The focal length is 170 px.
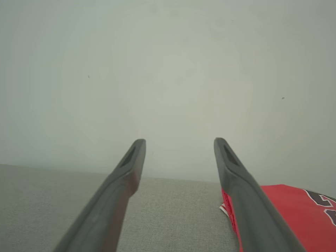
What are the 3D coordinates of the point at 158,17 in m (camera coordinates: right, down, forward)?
(-0.024, -0.286, 0.478)

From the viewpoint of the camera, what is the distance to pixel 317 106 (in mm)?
447

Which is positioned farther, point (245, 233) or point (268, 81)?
point (268, 81)

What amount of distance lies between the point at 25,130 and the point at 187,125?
0.559m

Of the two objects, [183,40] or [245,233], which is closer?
[245,233]

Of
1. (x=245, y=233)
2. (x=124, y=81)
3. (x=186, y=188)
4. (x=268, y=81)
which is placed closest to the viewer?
(x=245, y=233)

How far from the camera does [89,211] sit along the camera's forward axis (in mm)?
64

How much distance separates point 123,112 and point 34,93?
0.296 meters

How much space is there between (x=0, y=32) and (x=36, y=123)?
0.291 metres

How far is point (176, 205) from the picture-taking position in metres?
0.323

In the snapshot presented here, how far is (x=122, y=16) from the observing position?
1.619 feet

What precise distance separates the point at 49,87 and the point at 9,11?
9.26 inches

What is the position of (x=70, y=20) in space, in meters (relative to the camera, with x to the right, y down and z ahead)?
(-0.271, -0.293, 0.520)

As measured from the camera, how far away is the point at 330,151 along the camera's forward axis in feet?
1.525

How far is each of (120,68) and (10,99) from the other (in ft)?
1.313

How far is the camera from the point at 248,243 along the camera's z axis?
0.184ft

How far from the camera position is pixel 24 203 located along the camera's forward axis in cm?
32.8

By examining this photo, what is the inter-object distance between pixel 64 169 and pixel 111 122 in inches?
10.50

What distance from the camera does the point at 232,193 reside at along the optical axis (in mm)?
74

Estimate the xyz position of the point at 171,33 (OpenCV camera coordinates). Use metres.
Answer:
(0.012, -0.248, 0.481)

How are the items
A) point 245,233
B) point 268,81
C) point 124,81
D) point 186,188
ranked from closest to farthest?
1. point 245,233
2. point 186,188
3. point 268,81
4. point 124,81

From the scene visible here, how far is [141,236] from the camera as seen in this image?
0.838ft

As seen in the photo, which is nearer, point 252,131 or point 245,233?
point 245,233
